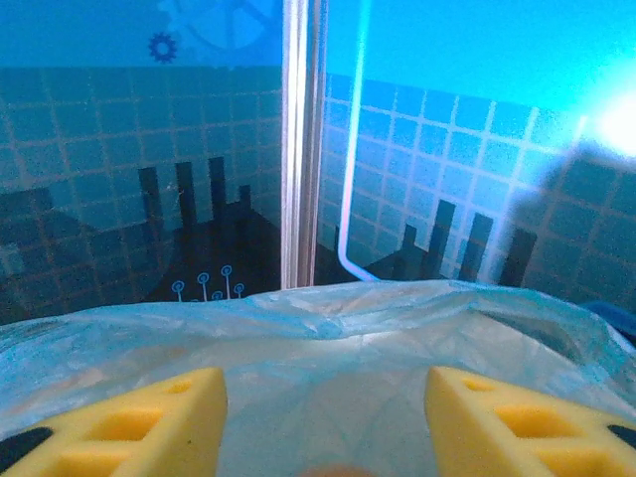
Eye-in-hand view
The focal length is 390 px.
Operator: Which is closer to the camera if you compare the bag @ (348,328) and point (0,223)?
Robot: bag @ (348,328)
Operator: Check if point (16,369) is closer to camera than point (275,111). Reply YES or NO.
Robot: YES
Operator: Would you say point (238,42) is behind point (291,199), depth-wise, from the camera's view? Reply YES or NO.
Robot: NO
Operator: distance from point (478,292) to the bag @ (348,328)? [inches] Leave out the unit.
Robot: 2.9
